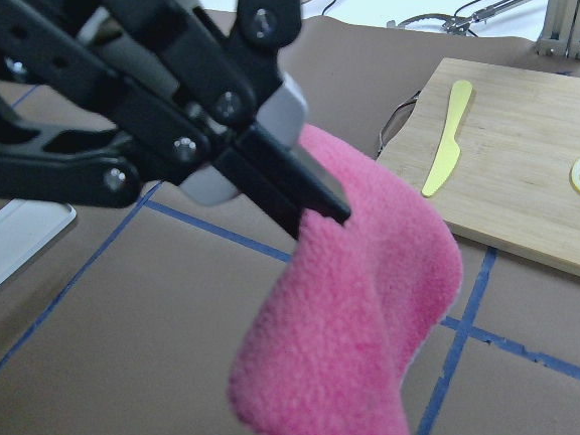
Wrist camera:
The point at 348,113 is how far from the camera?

Approximately 23.1 in.

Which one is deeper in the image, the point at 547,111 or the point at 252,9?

Probably the point at 547,111.

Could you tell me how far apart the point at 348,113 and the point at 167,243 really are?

They're about 10.7 in apart.

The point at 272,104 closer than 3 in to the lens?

No.

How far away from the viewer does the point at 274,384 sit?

5.7 in.

